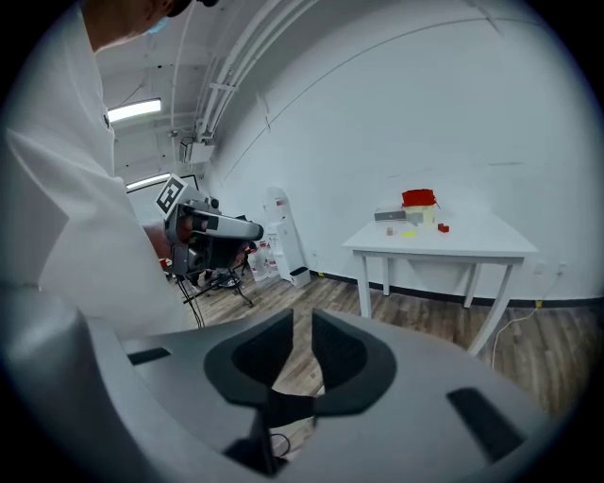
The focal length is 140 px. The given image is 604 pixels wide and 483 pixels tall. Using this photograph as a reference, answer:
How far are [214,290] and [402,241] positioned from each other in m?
2.651

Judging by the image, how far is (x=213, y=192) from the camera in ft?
12.333

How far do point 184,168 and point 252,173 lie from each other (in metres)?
2.773

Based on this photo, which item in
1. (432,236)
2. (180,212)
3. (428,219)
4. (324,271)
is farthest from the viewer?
(324,271)

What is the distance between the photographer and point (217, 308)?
1.648 m

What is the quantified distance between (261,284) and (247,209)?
1.403 metres

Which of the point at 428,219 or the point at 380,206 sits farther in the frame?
the point at 380,206

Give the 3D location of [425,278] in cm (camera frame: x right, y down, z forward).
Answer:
(98.4, 30.7, 91.0)

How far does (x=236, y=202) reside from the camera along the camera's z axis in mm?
2807

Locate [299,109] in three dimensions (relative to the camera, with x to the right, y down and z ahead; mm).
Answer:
(-21, -1306, 1133)

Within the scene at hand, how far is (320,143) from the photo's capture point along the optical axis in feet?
3.818

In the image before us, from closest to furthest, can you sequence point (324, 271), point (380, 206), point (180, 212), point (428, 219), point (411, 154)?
point (180, 212) < point (428, 219) < point (411, 154) < point (380, 206) < point (324, 271)

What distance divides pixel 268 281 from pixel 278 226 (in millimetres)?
880

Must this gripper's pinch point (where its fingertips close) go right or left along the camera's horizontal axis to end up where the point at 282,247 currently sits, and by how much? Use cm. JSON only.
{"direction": "left", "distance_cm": 22.9}

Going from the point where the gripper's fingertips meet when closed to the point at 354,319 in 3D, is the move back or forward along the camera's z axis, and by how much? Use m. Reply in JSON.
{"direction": "back", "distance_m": 0.024}

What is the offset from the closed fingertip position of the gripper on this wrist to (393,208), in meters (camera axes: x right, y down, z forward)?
(0.656, -0.277, 0.797)

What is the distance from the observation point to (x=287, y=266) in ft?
5.941

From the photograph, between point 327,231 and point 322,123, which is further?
point 327,231

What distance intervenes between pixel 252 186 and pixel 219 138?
1753 millimetres

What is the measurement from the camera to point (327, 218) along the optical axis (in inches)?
56.52

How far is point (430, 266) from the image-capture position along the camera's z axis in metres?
0.854

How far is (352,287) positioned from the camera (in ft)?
4.730

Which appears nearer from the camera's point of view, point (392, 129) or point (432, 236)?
point (432, 236)

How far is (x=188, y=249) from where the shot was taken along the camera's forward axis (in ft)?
0.638

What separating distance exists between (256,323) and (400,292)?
1433 millimetres

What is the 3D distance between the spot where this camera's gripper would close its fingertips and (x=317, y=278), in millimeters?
1768

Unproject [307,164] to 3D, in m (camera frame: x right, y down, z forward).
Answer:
(0.055, -0.772, 1.352)
